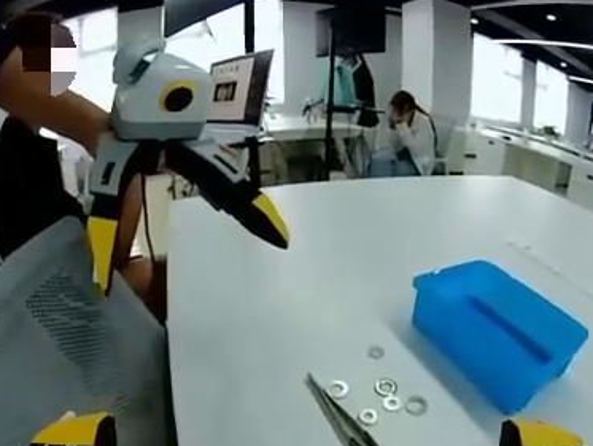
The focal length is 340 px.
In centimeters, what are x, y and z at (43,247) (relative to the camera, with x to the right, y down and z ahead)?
(-21.2, 1.2, 22.3)

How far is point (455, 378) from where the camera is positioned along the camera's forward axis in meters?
0.259

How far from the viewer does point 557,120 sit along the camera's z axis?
4782 millimetres

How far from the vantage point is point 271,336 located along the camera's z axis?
0.324 m

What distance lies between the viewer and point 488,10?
3.621m

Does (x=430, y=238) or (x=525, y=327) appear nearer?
(x=525, y=327)

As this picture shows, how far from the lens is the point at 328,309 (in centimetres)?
36.6

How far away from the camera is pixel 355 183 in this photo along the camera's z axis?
2.855ft

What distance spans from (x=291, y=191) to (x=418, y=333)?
0.534 metres

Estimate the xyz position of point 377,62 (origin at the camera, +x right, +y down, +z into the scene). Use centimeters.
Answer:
(111.0, -231.8, 433.7)

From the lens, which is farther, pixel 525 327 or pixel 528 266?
pixel 528 266

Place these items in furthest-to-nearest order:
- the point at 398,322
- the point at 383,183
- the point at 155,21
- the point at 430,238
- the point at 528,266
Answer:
the point at 155,21
the point at 383,183
the point at 430,238
the point at 528,266
the point at 398,322

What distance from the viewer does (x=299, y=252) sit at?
1.638 feet

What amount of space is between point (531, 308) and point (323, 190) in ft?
1.892

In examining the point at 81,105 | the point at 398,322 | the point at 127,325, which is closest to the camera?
the point at 81,105

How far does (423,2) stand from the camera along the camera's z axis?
359.6 cm

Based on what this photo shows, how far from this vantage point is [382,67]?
14.323 feet

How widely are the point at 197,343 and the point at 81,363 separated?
12.4 centimetres

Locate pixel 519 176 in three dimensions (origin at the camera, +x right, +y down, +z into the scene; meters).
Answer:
(2.165, -0.541, 2.778)

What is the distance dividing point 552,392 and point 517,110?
600.2 cm

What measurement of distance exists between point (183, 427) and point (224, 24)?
4.364 m

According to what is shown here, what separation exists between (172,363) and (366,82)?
2.615 m

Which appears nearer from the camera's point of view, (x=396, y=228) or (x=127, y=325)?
(x=127, y=325)
